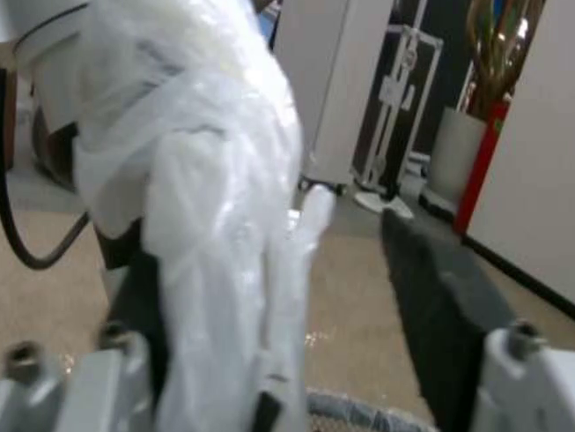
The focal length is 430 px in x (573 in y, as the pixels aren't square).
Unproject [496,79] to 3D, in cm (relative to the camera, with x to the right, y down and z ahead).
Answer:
(114.2, -55.9, 244.6)

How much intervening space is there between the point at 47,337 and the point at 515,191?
2027mm

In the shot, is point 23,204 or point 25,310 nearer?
point 25,310

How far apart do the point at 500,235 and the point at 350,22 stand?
3.447 ft

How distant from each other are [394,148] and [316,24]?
0.80 meters

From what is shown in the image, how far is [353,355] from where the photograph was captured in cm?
109.0

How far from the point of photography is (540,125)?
79.47 inches

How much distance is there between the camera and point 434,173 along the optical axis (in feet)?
8.68

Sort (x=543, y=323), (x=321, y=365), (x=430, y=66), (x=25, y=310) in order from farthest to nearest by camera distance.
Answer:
(x=430, y=66) → (x=543, y=323) → (x=321, y=365) → (x=25, y=310)

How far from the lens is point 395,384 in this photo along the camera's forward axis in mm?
1046

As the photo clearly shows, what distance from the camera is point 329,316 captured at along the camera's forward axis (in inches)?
48.08

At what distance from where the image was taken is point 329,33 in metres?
1.99

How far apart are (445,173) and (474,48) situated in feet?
1.84

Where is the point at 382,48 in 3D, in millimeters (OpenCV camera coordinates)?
(525, -700, 2457)

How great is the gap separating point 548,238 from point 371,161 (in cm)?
91.2

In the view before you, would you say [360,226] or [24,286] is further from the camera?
[360,226]

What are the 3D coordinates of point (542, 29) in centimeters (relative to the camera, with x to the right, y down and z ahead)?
(115.0, -62.9, 202.9)

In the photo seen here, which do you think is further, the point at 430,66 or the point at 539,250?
the point at 430,66

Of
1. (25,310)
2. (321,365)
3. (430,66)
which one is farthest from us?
(430,66)

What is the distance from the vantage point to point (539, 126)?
2018 millimetres

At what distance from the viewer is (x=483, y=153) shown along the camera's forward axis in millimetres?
2346

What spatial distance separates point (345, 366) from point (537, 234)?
4.558ft

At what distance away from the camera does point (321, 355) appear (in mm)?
1043
